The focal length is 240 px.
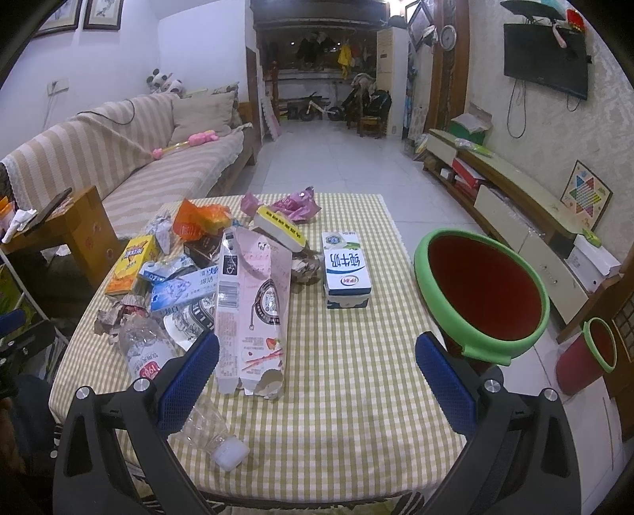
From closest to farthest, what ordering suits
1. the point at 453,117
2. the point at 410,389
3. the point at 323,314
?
the point at 410,389 → the point at 323,314 → the point at 453,117

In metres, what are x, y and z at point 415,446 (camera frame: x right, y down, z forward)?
(0.090, 0.165, 0.165)

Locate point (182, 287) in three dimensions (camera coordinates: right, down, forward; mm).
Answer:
(-165, 25, 266)

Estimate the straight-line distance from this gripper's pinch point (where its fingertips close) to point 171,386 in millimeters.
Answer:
83

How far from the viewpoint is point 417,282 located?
302 millimetres

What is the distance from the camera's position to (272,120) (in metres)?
2.656

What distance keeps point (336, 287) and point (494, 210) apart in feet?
4.358

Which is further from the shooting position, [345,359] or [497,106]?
[497,106]

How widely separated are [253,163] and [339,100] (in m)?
3.101

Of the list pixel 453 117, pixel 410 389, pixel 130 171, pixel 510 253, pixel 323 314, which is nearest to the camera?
pixel 410 389

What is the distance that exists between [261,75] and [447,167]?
225.7 centimetres

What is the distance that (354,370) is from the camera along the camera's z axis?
23.1cm

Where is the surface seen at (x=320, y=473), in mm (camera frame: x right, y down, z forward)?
(3, 176, 153)

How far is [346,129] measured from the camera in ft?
10.557

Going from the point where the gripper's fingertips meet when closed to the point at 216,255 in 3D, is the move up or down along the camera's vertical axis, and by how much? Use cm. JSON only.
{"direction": "up", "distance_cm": 5.4}

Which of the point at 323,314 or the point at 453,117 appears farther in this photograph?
the point at 453,117

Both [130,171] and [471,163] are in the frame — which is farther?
[471,163]

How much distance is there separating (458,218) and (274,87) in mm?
3279

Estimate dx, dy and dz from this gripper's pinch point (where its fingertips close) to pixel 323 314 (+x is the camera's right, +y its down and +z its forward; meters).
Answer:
(0.006, 0.020, 0.157)

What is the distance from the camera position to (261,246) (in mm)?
234

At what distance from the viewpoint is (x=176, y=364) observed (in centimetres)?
7.4

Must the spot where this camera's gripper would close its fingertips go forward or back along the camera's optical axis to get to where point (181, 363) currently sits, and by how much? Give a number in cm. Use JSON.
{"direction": "back", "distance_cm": 5.4}

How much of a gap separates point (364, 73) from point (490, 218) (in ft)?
9.374

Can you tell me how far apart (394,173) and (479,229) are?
86.4cm

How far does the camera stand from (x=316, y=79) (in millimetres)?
3504

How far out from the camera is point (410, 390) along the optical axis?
0.693ft

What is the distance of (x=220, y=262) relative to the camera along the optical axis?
0.752ft
